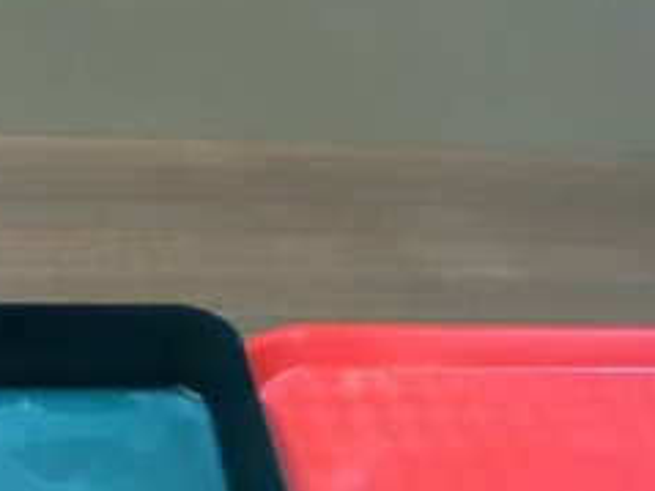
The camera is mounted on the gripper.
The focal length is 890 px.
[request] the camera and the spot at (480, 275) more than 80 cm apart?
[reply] Nope
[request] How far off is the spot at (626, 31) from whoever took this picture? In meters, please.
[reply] 0.677
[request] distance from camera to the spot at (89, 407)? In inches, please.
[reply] 14.0
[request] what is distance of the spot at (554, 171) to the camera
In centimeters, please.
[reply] 66.2
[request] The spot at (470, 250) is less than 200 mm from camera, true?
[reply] Nope
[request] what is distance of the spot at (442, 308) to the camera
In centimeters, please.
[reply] 47.9
